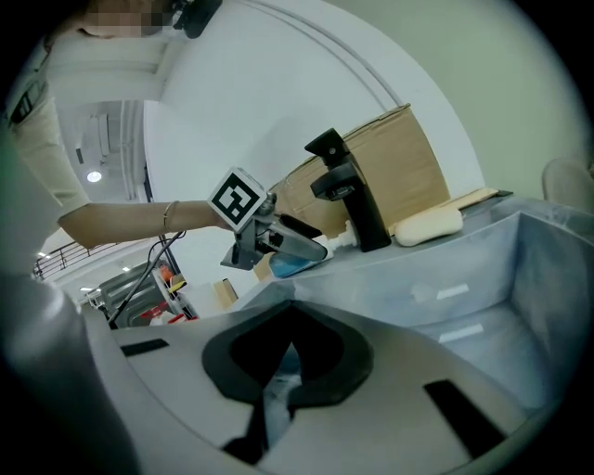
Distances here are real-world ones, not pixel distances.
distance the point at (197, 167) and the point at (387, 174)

Straight line: 82.0 centimeters.

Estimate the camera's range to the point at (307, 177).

30.0 centimeters from the camera.

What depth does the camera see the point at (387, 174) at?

The depth is 21.6 centimeters.

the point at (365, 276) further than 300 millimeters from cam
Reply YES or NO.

NO.

